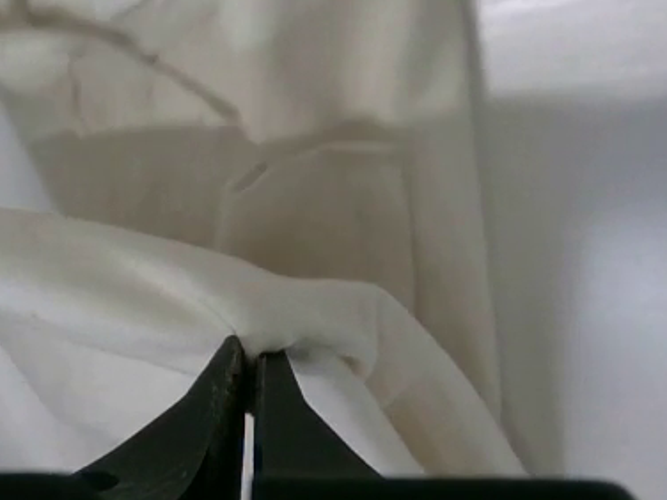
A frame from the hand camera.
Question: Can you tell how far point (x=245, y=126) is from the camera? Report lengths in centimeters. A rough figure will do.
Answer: 26 centimeters

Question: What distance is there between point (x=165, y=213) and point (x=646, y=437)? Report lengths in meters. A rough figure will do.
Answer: 0.20 meters

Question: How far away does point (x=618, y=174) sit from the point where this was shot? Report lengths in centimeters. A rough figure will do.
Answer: 19 centimeters

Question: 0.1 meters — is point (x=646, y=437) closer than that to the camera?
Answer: no

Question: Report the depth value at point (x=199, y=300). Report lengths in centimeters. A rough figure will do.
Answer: 16 centimeters

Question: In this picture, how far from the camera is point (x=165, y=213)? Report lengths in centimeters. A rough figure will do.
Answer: 30 centimeters

